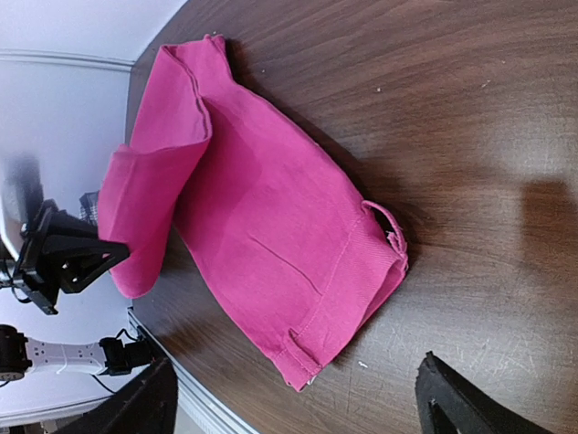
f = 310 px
Which object, pixel (547, 88) or pixel (425, 229), has more distance to the camera? Answer in JSON.
Answer:
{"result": "pixel (425, 229)"}
Find which of pixel (32, 181) and pixel (222, 20) lies farther from the camera. Answer in JSON.
Answer:
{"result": "pixel (222, 20)"}
Is pixel (204, 251) more in the foreground than pixel (385, 46)? Answer in JSON.
Answer:
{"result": false}
Depth estimate for pixel (529, 202), please. (Unit: cm) Answer in JSON.
Answer:
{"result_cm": 14.5}
